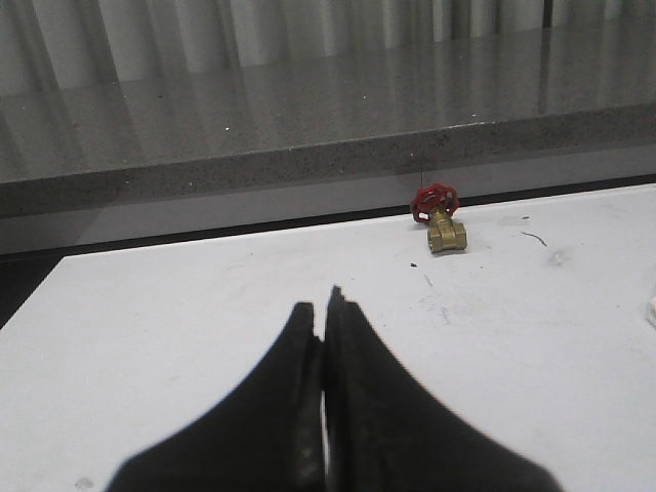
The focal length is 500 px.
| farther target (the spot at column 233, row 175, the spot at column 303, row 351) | spot at column 233, row 175 |
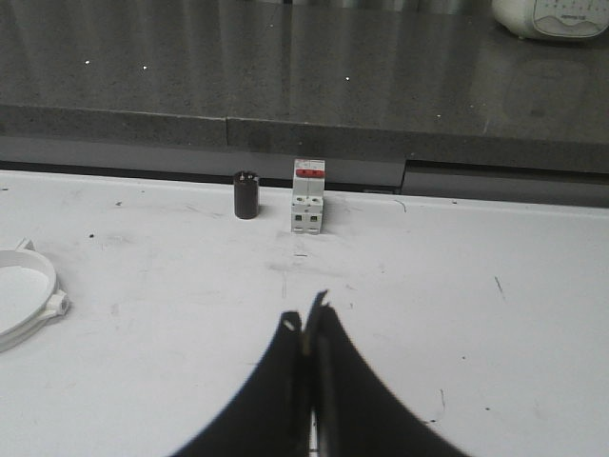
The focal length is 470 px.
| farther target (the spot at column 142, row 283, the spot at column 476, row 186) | spot at column 476, row 186 |
